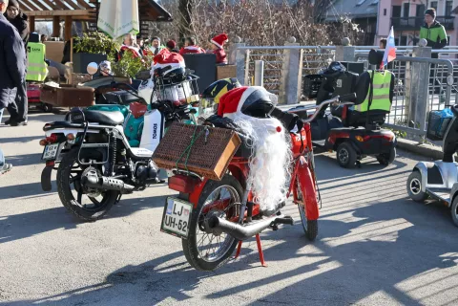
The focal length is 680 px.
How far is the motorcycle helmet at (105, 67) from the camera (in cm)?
1018.8
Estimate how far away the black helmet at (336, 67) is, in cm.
997.7
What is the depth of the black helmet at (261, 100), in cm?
519.9
